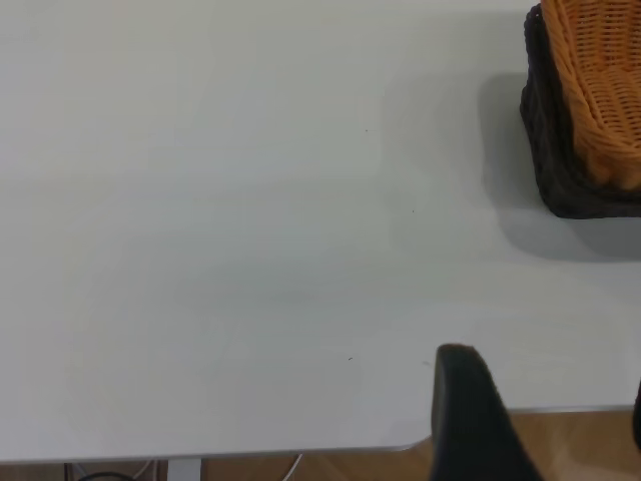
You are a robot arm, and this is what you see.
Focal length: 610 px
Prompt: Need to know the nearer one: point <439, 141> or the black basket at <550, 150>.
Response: That's the black basket at <550, 150>.

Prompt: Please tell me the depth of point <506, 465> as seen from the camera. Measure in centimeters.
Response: I'd estimate 8.5 cm.

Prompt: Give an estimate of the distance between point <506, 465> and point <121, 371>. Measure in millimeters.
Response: My estimate is 426 mm.

